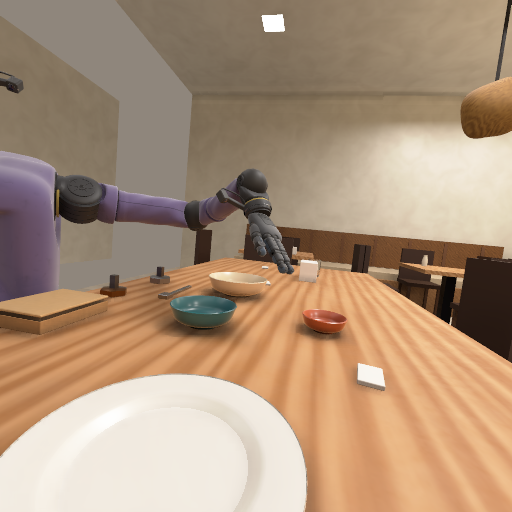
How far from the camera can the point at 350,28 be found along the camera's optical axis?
345.2cm

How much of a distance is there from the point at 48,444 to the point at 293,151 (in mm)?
5581

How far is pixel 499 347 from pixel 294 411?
1.365 m

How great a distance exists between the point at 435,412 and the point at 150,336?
0.451 m

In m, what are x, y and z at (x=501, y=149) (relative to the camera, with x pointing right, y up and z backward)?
(4.154, 1.802, -4.647)

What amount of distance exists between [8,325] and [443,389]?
714mm

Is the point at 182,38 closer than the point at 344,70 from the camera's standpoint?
Yes

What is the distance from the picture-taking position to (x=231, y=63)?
4415 mm

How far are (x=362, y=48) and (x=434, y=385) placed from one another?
4.704 m

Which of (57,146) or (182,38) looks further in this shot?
(57,146)

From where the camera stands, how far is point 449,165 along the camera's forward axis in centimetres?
480.9

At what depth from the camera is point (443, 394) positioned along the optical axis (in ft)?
1.303

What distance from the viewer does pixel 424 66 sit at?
4038mm

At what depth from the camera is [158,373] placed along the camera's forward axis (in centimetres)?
38.0

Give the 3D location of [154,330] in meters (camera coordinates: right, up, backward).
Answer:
(-0.196, -0.144, -0.531)

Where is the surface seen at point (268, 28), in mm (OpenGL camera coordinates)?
(163, 2958, -3571)

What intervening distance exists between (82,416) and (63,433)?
23mm

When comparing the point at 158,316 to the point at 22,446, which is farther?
the point at 158,316

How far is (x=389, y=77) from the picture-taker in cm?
438.5

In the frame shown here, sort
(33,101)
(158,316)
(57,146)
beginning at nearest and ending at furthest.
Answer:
(158,316), (33,101), (57,146)

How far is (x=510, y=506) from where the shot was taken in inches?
9.03

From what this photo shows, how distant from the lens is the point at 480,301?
1367mm

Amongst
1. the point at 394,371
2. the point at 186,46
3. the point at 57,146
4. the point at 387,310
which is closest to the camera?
the point at 394,371
